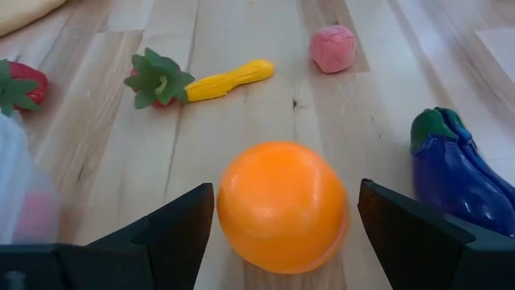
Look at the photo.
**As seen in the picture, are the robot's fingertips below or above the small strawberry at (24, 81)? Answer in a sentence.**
In the picture, the robot's fingertips are below the small strawberry at (24, 81).

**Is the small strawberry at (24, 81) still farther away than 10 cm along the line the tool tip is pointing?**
No.

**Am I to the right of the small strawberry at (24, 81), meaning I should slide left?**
Yes.

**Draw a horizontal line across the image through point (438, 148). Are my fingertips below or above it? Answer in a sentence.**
In the image, the fingertips are below point (438, 148).

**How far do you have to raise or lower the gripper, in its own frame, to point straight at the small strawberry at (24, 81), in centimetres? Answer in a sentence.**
For the arm to point straight at the small strawberry at (24, 81), its up/down shift in the tool frame is 3.8 cm up.

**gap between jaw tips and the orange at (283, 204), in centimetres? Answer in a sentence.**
The orange at (283, 204) sits 2.0 cm from the gripper's fingertips.

